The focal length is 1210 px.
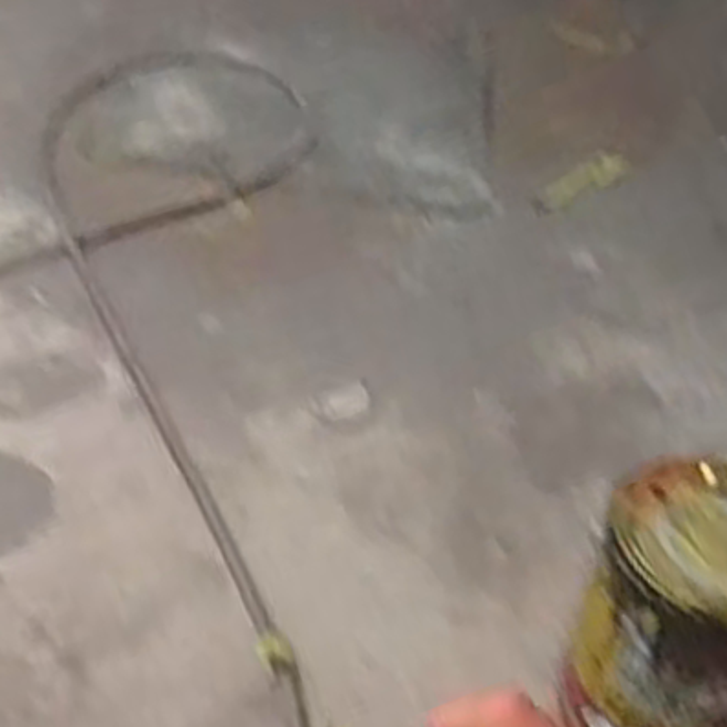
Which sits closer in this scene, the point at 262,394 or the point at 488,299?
the point at 262,394

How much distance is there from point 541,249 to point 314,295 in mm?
307

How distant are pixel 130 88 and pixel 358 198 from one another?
413mm

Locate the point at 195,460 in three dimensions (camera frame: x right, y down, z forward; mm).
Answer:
(-164, 91, 1197)

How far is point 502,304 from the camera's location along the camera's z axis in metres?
1.418

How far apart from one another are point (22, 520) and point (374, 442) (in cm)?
34.8

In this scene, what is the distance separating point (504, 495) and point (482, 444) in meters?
0.079

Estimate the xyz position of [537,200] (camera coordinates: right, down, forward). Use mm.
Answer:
(228, -216, 1581)

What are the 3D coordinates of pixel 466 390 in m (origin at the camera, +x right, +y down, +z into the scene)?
(0.109, 0.026, 1.314)

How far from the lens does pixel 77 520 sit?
1118 mm

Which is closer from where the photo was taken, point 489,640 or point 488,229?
point 489,640

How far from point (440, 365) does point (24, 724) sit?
0.571 m

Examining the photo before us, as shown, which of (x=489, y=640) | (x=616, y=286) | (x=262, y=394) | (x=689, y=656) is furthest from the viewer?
(x=616, y=286)

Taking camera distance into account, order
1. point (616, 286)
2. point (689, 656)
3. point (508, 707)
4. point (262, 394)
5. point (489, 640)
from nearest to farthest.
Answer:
point (508, 707), point (689, 656), point (489, 640), point (262, 394), point (616, 286)

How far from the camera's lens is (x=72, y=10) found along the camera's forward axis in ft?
6.353

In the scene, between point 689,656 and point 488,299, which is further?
point 488,299

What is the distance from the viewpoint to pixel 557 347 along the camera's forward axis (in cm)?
137.5

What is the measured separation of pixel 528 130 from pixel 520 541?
872mm

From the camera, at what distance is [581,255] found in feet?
4.935

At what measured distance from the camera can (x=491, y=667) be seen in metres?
1.054

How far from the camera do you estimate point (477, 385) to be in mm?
1318

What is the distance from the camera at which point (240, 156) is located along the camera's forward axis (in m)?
1.611

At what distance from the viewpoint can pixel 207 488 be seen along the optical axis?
1.172m
